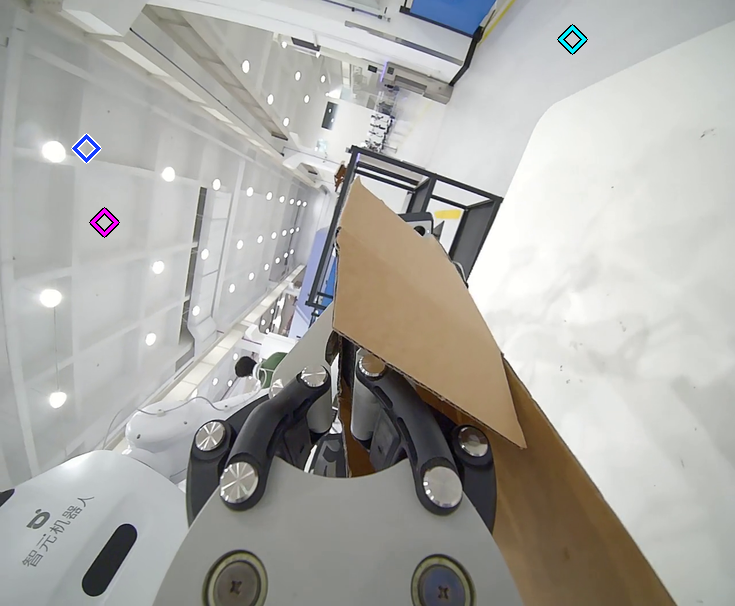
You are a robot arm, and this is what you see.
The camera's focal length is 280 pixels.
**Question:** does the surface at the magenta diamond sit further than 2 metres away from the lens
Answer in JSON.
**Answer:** {"result": true}

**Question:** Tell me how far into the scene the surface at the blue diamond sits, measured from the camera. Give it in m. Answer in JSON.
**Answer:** {"result_m": 2.49}

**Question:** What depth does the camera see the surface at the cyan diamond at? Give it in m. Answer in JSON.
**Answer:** {"result_m": 1.40}

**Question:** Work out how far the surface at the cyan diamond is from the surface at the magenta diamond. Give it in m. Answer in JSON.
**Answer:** {"result_m": 4.22}

